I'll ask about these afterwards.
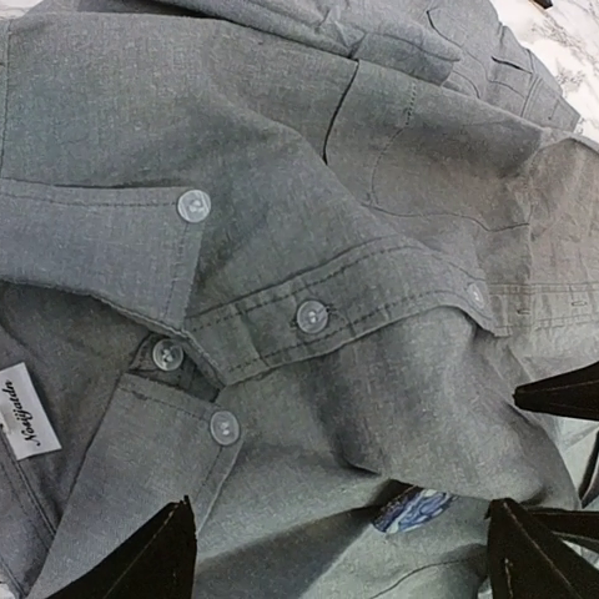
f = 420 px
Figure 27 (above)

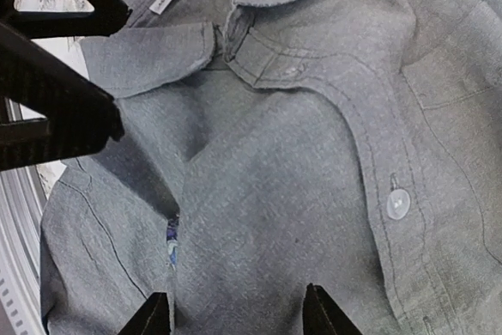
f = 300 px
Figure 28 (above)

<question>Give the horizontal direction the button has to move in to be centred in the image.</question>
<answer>left</answer>
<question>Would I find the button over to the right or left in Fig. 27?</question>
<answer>left</answer>
